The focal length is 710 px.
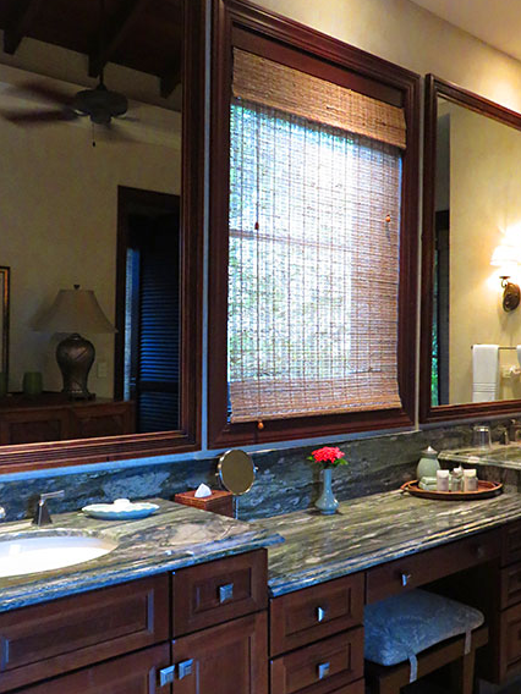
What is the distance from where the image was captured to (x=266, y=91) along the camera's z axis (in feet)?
8.41

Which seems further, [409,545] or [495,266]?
[495,266]

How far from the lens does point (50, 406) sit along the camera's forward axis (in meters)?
2.06

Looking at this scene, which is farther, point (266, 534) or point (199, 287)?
point (199, 287)

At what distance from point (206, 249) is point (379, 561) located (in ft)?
3.76

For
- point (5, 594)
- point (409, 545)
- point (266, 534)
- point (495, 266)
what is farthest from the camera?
point (495, 266)

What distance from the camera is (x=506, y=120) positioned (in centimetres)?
364

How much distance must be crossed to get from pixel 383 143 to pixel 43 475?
1881 mm

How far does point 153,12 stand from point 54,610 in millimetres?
1781

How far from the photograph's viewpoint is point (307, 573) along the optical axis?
6.39 ft

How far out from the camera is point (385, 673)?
2.18 m

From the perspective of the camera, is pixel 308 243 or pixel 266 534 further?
pixel 308 243

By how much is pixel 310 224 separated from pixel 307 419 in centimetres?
73

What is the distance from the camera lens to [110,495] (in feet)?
7.11

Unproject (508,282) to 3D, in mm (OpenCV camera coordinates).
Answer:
(1294, -335, 3690)

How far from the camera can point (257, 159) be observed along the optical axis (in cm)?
255

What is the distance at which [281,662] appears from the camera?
188cm

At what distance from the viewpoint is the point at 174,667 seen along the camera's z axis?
1.65 m

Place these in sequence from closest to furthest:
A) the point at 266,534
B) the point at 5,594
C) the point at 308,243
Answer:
the point at 5,594 < the point at 266,534 < the point at 308,243

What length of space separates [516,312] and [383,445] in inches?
51.2

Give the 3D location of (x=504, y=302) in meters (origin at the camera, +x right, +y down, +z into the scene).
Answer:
(1.27, -0.23, 3.66)

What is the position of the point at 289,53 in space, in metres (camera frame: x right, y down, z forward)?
(0.11, -1.06, 2.64)

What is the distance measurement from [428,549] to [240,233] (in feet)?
4.07
